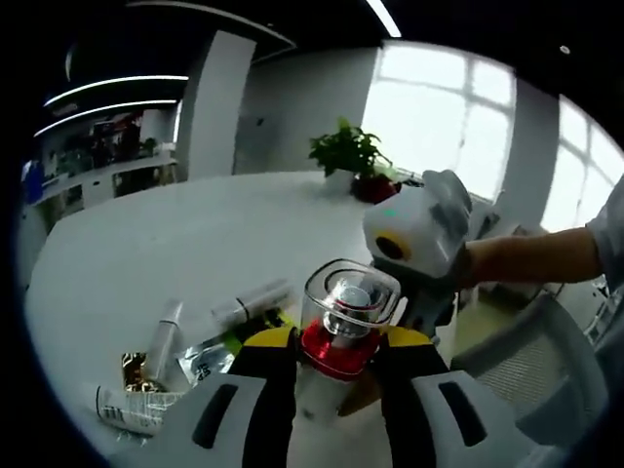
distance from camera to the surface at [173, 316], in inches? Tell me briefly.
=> The surface at [173, 316] sits 7.1 inches from the camera.
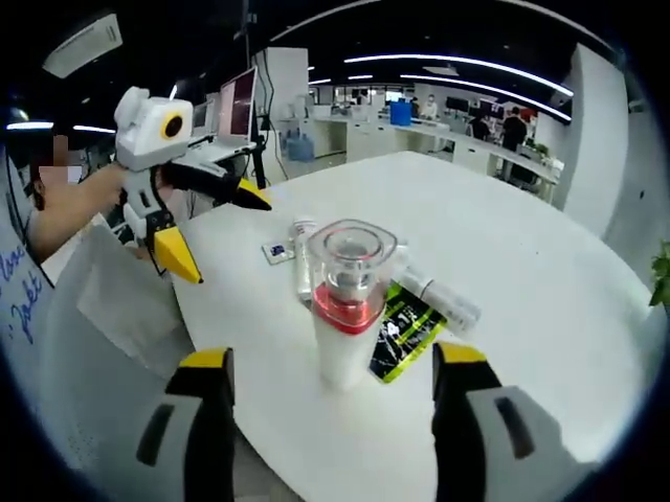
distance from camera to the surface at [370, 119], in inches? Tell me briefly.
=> The surface at [370, 119] sits 100.1 inches from the camera.
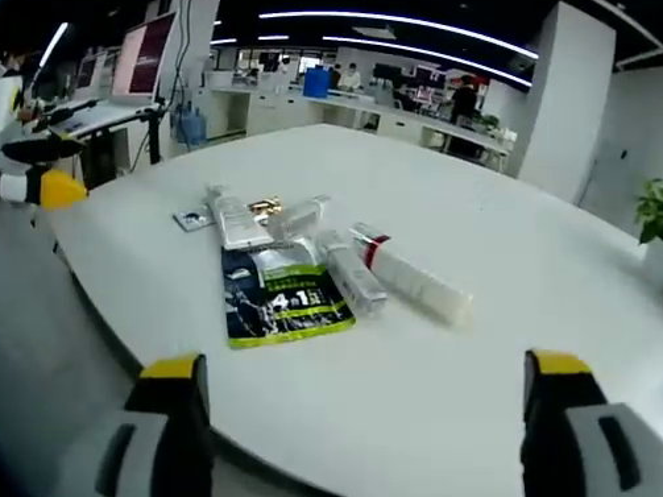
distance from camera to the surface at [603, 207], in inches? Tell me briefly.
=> The surface at [603, 207] sits 71.4 inches from the camera.
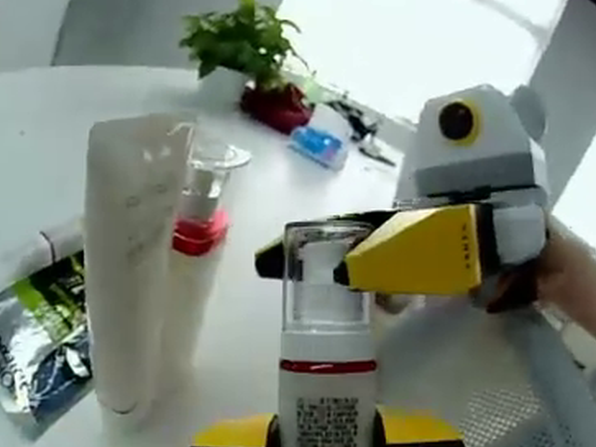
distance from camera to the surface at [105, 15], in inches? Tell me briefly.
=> The surface at [105, 15] sits 88.6 inches from the camera.
